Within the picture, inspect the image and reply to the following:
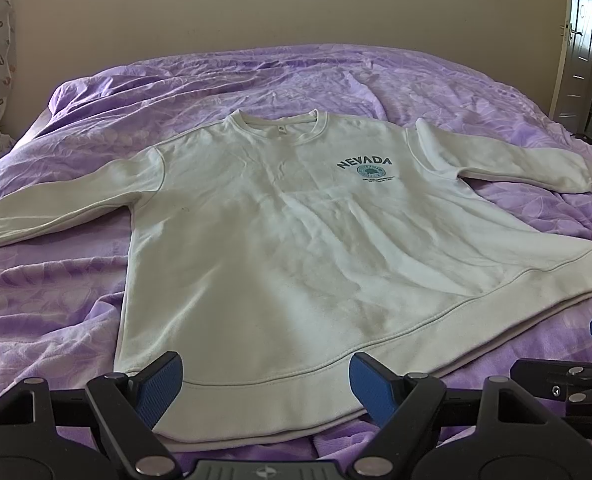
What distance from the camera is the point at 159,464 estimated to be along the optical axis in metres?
0.056

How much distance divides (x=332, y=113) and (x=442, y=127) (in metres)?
0.234

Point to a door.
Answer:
(582, 33)

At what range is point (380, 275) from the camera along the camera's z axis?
358 millimetres

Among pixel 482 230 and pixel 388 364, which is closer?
pixel 388 364

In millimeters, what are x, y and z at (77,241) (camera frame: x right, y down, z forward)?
(-263, -2, 395)

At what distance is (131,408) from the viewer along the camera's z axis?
74 millimetres

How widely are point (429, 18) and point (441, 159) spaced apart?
1931mm

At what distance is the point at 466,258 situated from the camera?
364mm

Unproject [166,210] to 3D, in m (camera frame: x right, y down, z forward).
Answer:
(-0.159, -0.038, 0.439)

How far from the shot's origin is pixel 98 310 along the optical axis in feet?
0.976

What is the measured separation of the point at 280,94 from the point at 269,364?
73.5 centimetres

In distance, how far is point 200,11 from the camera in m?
1.655

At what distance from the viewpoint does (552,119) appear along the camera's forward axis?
7.770 ft

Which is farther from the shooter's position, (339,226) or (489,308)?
(339,226)

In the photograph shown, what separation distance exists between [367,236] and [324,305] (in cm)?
13.5

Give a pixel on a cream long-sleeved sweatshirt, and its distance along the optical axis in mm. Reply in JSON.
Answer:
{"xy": [289, 247], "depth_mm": 389}

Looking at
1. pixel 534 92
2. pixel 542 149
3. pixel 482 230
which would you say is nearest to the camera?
pixel 482 230

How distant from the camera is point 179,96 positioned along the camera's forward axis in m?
0.769
